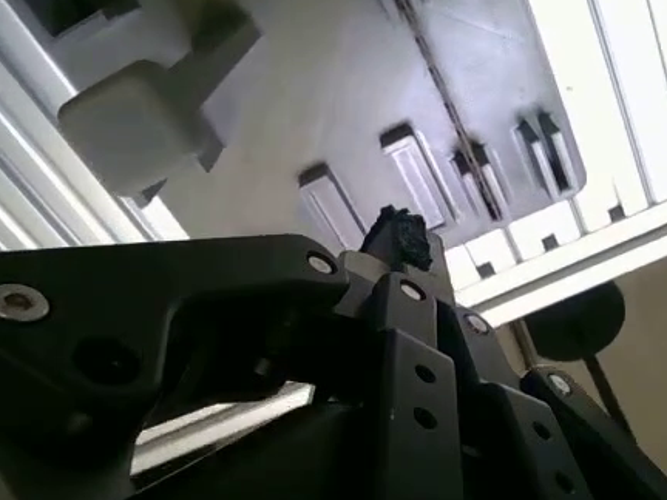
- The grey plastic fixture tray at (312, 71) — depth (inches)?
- 11.5 in
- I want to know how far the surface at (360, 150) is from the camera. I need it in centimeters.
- 31.0 cm
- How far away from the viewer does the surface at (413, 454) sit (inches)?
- 2.8 in
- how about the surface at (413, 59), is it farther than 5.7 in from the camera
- yes
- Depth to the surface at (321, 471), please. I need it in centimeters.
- 7.5 cm
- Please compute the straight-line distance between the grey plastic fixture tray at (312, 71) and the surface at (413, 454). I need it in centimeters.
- 24.6 cm
